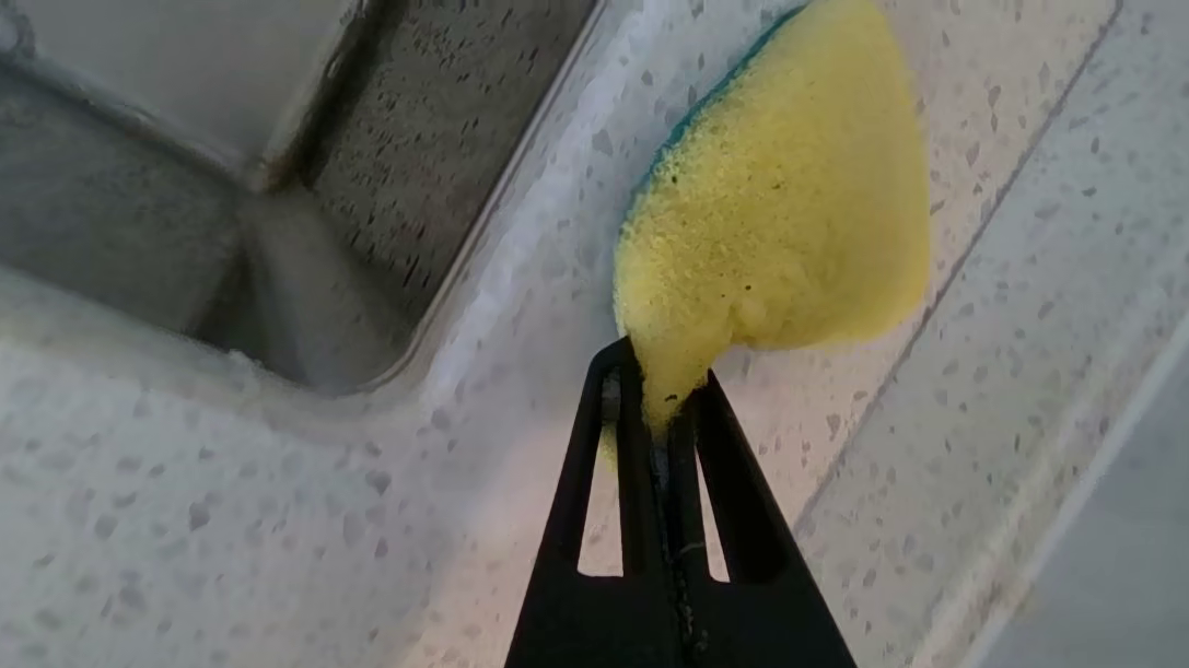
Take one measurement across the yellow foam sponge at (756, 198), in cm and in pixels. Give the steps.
Actual size: about 4.7 cm
Edges: (710, 96), (821, 341)
Size in the image = sqrt((821 - 710)^2 + (341 - 96)^2) = 269 px
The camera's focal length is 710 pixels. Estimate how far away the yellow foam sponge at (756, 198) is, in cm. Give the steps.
Depth = focal length * actual size / size in the image = 710 * 4.7 / 269 = 12.4 cm
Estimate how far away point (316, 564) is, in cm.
13.2
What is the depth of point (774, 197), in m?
0.116
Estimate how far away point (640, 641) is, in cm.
7.7
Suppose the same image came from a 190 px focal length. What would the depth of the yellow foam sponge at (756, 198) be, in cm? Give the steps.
Depth = focal length * actual size / size in the image = 190 * 4.7 / 269 = 3.3 cm
